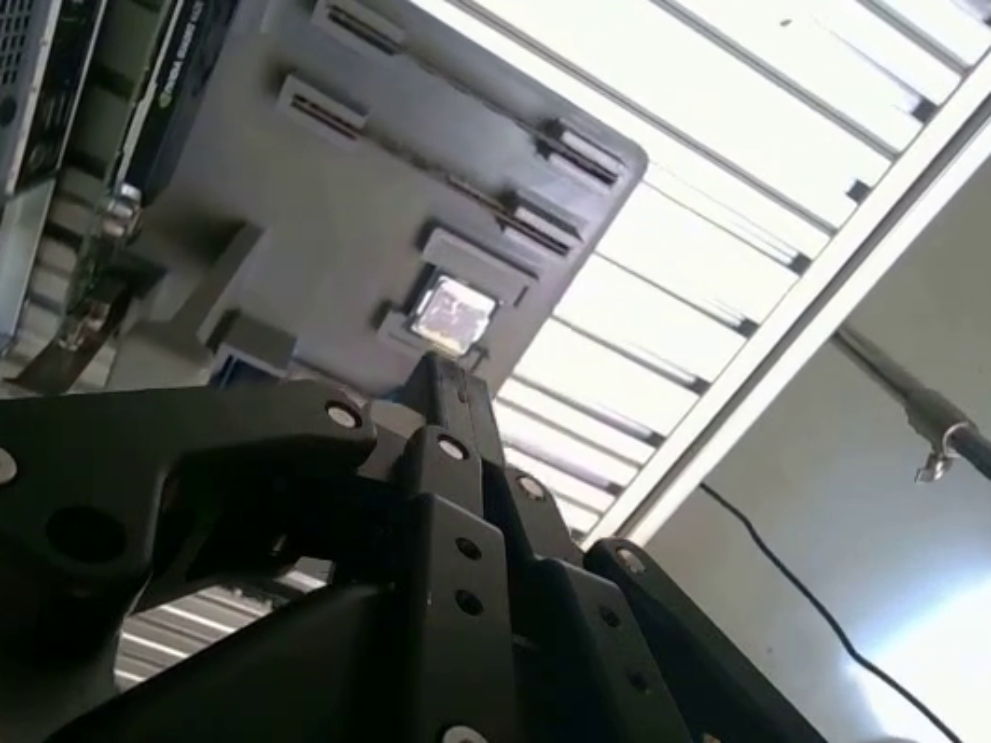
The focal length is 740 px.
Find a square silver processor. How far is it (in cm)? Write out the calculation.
Location: (452, 314)
Opposite edges: (421, 299), (483, 332)
Apparent size = √((483 − 421)² + (332 − 299)²) = 70 px
Real size ≈ 3.5 cm
Depth = focal length × real size / apparent size = 740 × 3.5 / 70 = 37.0 cm
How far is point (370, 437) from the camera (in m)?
0.110
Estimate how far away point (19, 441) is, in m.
0.075
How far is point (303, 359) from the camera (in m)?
0.383
